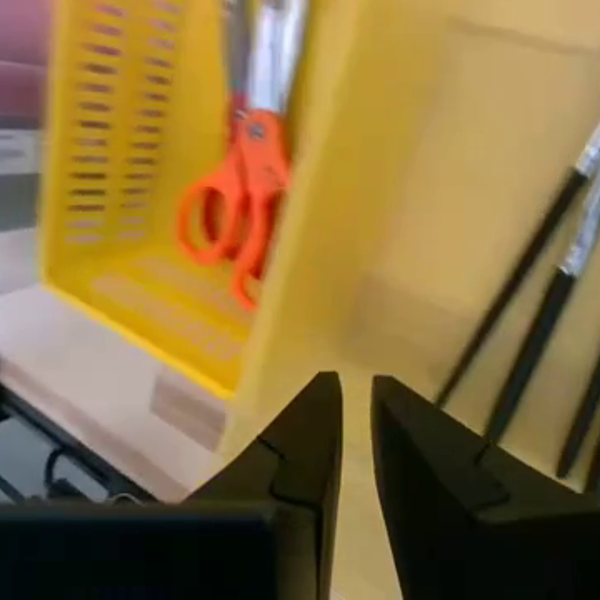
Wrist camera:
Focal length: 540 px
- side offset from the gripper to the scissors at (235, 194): left by 3.8 centimetres
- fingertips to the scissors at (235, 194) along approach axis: 12.0 centimetres
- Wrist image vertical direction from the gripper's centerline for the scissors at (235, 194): up
